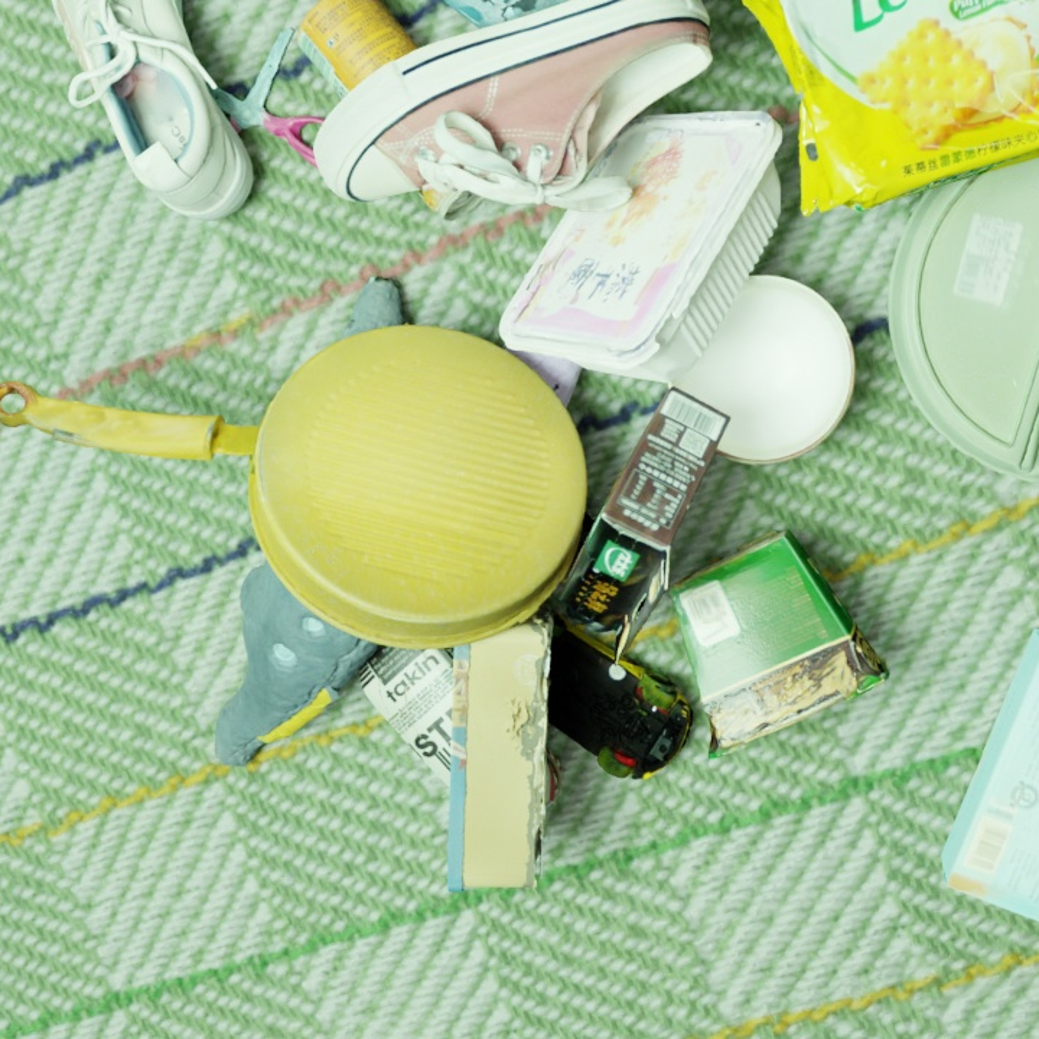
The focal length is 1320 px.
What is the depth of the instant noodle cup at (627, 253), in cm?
78.1
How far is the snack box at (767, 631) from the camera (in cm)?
81.9
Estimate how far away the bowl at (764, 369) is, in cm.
82.0
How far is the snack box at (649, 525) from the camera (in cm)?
78.0
